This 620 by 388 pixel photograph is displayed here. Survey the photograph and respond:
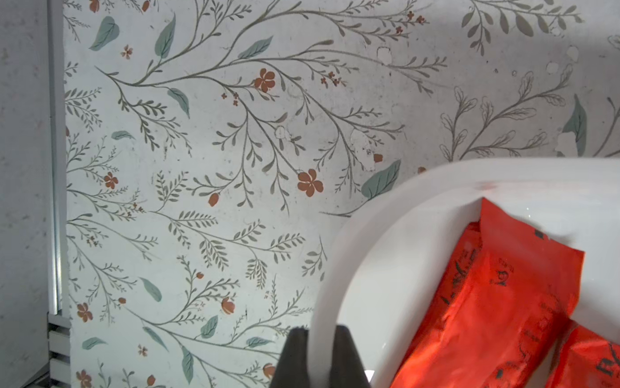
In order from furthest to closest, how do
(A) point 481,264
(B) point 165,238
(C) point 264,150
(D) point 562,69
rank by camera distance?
(B) point 165,238
(C) point 264,150
(D) point 562,69
(A) point 481,264

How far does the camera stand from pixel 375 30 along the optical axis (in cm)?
18.6

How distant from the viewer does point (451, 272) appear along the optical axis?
133mm

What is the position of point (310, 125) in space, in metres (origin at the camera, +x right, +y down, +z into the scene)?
(0.000, -0.045, 0.209)

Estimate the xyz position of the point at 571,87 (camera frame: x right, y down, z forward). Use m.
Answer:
(0.148, -0.056, 0.156)

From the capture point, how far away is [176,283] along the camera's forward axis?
0.266 m

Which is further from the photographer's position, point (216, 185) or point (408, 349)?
point (216, 185)

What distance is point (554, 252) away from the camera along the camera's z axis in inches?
5.09

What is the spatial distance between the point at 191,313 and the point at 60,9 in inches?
11.76

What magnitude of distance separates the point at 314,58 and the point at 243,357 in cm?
22.3

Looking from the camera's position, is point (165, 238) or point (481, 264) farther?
point (165, 238)

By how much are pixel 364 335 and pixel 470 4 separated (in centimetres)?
18.2

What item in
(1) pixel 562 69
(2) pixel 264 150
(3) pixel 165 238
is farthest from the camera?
(3) pixel 165 238

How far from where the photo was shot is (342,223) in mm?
210

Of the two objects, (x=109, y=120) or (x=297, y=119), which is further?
(x=109, y=120)

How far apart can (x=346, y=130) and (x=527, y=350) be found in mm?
145

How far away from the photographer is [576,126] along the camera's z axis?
158 mm

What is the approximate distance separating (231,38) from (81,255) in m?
0.236

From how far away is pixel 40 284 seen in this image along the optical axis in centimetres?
35.3

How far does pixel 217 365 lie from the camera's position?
0.859 ft

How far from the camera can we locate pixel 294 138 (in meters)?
0.214

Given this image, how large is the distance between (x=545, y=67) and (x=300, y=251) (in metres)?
0.189

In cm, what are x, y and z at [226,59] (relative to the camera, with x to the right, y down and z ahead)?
(-6.2, -9.5, 22.3)
